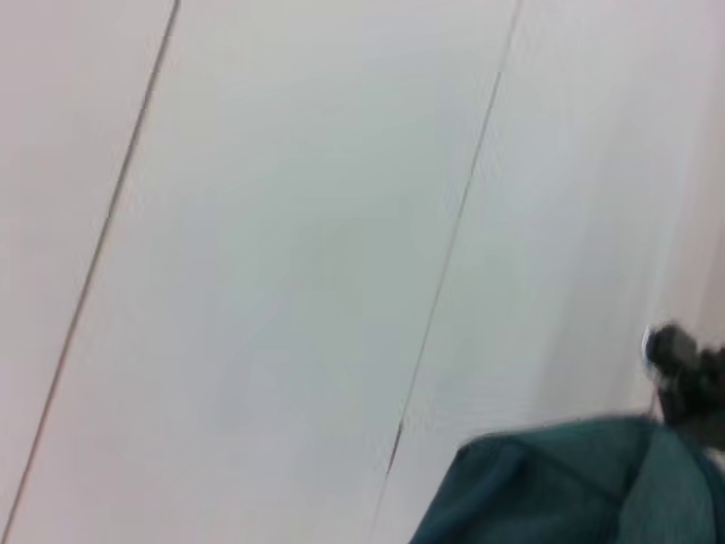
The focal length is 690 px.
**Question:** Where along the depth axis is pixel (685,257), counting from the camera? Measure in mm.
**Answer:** approx. 1306 millimeters

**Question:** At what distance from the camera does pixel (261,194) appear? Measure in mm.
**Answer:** approx. 493 millimeters

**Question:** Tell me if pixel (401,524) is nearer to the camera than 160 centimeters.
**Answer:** yes

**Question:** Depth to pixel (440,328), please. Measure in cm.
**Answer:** approx. 71.1 centimeters

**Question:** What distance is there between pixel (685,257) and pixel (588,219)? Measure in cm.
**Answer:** approx. 48.2 centimeters

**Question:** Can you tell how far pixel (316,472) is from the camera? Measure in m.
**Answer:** approx. 0.608 meters

